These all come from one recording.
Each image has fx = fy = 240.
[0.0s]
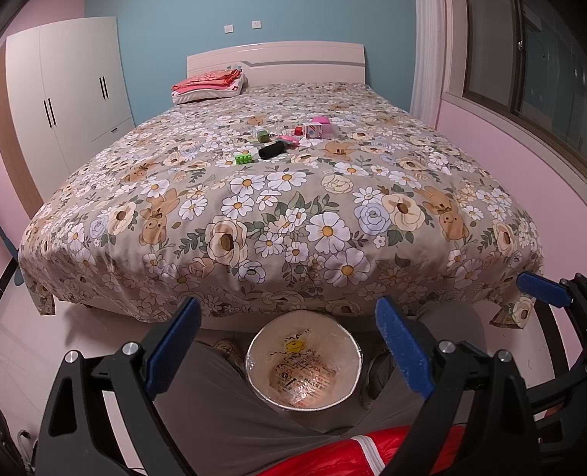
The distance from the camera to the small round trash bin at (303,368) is 68.1 cm.
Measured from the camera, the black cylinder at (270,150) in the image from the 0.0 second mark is 60.5 cm away.
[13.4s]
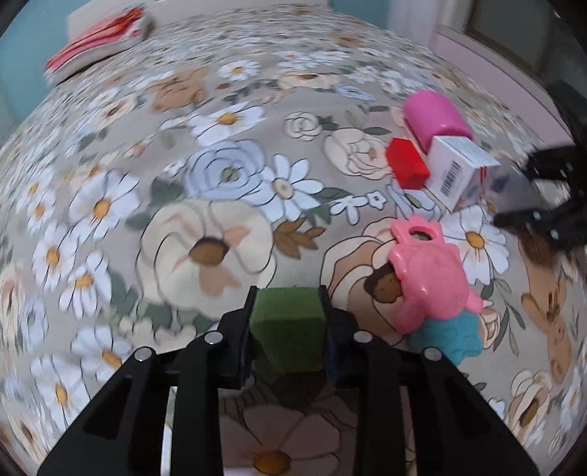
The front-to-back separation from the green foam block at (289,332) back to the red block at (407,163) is 6.9 cm.
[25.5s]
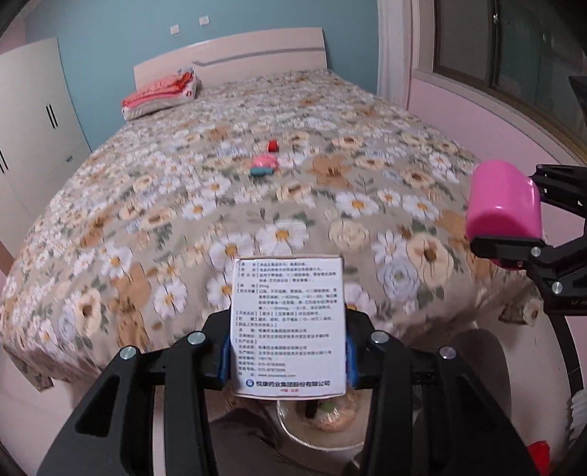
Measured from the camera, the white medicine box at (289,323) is 7.4 cm away.
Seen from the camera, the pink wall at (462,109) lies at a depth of 108.2 cm.
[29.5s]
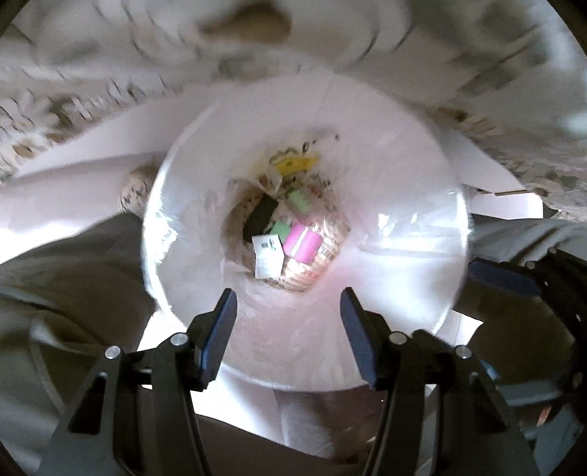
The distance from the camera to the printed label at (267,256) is 37.5 cm.
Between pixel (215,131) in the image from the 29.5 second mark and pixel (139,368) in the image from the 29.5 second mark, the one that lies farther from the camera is pixel (215,131) in the image from the 29.5 second mark.
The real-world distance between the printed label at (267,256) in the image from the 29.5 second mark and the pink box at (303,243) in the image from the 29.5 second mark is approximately 6.1 cm.
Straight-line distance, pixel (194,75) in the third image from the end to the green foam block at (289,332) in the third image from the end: 37.7 cm.
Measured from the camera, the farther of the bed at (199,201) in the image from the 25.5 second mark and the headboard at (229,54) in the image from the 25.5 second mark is the headboard.
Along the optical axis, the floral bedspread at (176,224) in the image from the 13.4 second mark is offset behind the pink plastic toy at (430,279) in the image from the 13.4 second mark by 2.2 cm.
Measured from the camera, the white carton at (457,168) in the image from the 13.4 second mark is 13.5 cm away.
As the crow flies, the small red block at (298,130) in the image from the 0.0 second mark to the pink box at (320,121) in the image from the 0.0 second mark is 9.0 cm.
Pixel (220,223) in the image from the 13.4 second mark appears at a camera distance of 13.9 cm.
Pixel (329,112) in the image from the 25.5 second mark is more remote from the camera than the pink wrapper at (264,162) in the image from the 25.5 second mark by 29.0 cm.
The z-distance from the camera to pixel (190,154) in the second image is 17.1 cm.
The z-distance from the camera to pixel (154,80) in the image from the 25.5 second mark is 151.2 cm.
